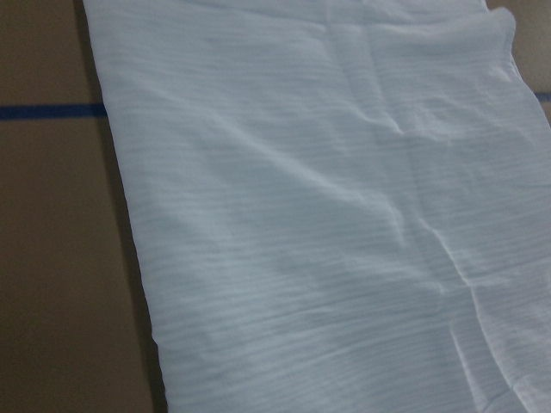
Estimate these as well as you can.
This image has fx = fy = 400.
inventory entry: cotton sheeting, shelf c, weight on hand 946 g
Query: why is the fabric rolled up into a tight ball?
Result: it's not balled up, it's spread out mostly flat with some creases.
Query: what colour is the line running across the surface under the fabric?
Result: it's blue.
Query: Can you estimate how far the spot at (188,87) is from the spot at (299,240) in mm?
Result: about 118 millimeters
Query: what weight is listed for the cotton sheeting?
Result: it's listed at 946 g.
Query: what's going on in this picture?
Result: a thin, wrinkled piece of white fabric is laid out on a brown surface that has a blue line running across it.
Query: Can you estimate how far the spot at (139,111) is from the spot at (434,95) in mm?
Result: about 219 millimeters
Query: How distant is the point @ (327,216) from the spot at (537,88) in mm?
Result: about 247 millimeters
